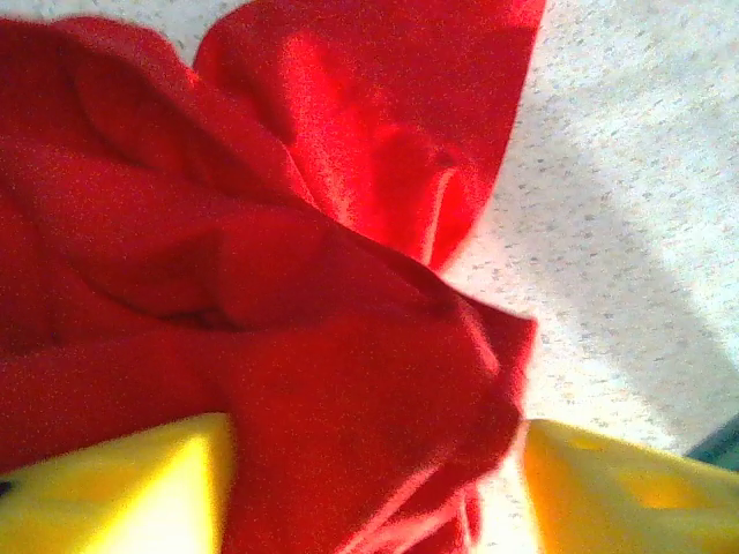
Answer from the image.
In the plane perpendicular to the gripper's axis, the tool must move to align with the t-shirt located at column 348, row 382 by 0.6 cm to the left and 0.8 cm up.
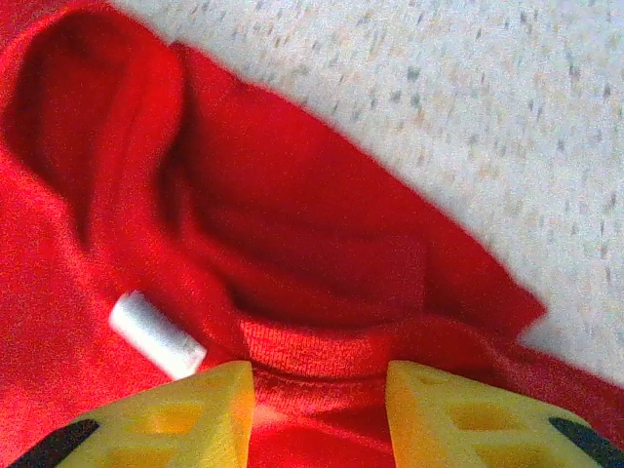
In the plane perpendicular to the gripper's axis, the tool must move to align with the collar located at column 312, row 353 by 0.2 cm to the left and 0.4 cm up.
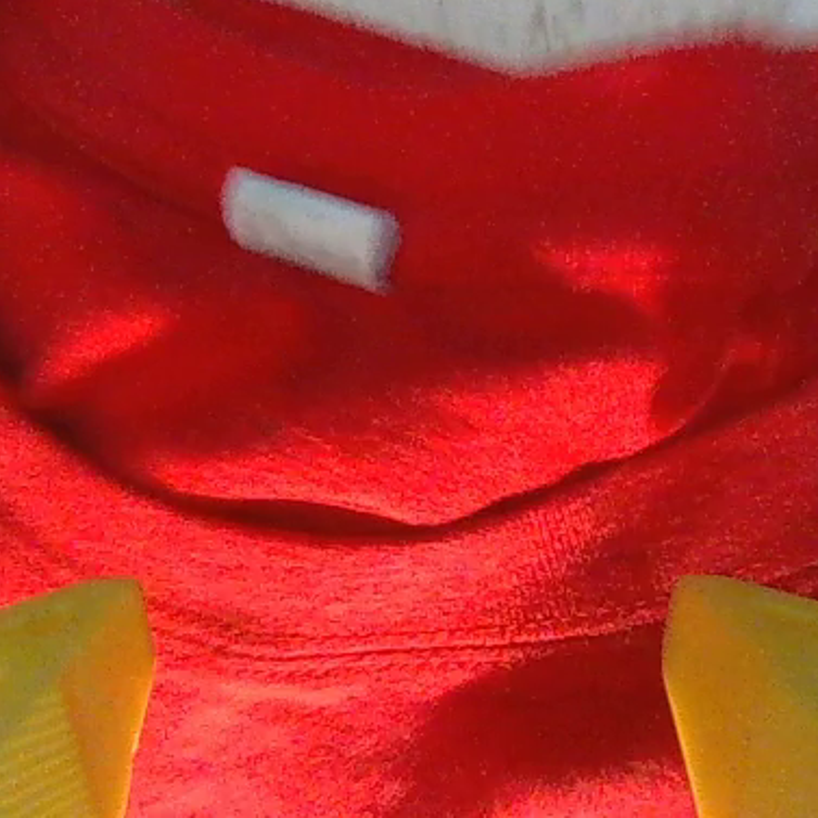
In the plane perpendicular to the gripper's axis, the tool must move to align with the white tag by 1.3 cm to the left and 2.8 cm up.
